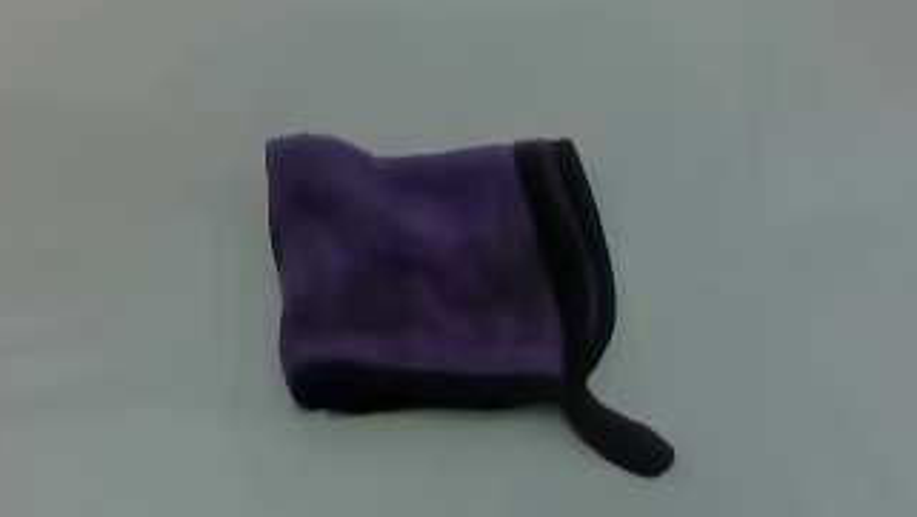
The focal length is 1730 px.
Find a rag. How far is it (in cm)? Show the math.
Position in the image: (429, 275)
Edge pixels: (282, 303), (616, 307)
Apparent size = sqrt((616 - 282)^2 + (307 - 303)^2) = 334 px
Actual size: about 11.3 cm
Depth = focal length * actual size / apparent size = 1730 * 11.3 / 334 = 58.5 cm
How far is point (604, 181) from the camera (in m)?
0.638
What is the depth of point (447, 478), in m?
0.566
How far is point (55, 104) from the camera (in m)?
0.659
